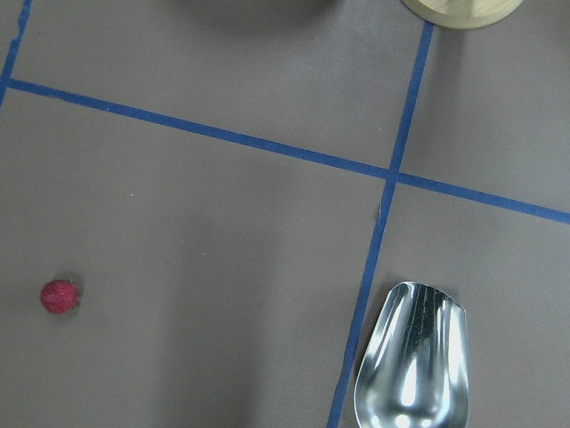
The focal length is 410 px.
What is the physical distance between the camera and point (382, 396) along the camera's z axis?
0.36m

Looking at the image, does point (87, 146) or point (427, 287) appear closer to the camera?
point (427, 287)

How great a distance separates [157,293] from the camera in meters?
0.40

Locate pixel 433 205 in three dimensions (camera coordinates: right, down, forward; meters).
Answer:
(0.142, -0.007, 0.398)

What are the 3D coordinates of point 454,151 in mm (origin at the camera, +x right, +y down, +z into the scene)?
(164, -60, 401)

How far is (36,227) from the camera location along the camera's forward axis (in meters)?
0.40

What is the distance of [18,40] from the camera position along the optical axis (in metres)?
0.42

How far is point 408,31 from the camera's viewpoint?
0.41 meters

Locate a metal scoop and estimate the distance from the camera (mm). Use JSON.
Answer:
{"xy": [414, 356], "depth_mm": 369}

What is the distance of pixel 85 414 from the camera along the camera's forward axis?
1.280ft

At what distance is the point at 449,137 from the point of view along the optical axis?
402 mm

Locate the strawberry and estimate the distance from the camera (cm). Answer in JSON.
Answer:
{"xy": [60, 296], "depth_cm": 37.2}

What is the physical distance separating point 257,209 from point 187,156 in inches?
3.42

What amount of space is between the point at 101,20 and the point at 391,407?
0.47 metres

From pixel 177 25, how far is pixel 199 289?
0.26 m

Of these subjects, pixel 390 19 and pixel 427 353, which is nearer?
pixel 427 353

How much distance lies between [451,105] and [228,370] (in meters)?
0.33

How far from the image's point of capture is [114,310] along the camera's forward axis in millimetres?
396
